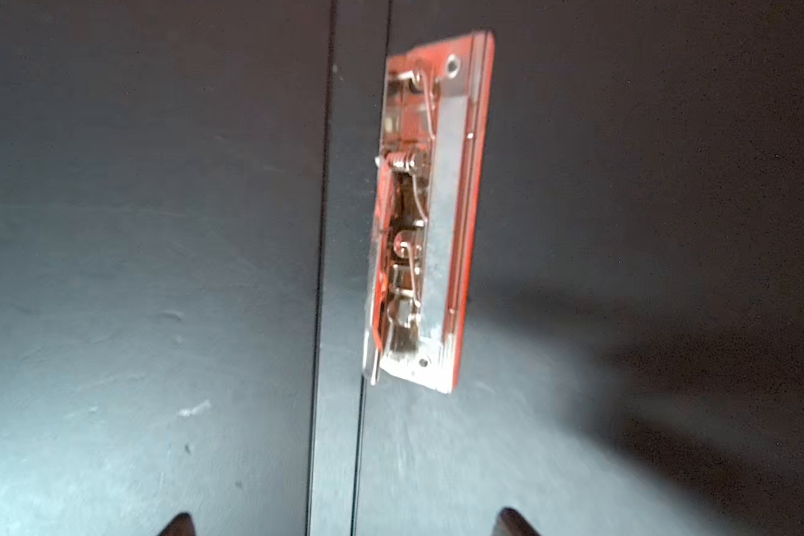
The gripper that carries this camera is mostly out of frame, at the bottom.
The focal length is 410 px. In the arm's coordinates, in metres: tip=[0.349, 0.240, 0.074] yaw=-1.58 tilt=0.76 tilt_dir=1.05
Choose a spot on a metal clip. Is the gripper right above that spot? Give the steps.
Metal clip: pixel (428, 217)
Spot straight below the gripper: (445, 444)
Gap right in the picture ~ -0.006 m
Gap up in the picture ~ 0.069 m
Picture right, in the arm's axes = (cos(yaw), sin(yaw)) = (cos(-1.58), sin(-1.58)) = (-0.009, -1.000)
Picture up, in the arm's axes = (-sin(yaw), cos(yaw)) = (1.000, -0.009)
Move = gap right * picture right + gap up * picture up = -0.006 * (-0.009, -1.000) + 0.069 * (1.000, -0.009) = (0.069, 0.005) m
Target = tip + move = (0.349, 0.240) + (0.069, 0.005) = (0.418, 0.245) m
Distance to move = sqrt(0.069**2 + 0.005**2) = 0.069 m
Lined up (within 0.02 m)? 0.069 >= 0.02, so no
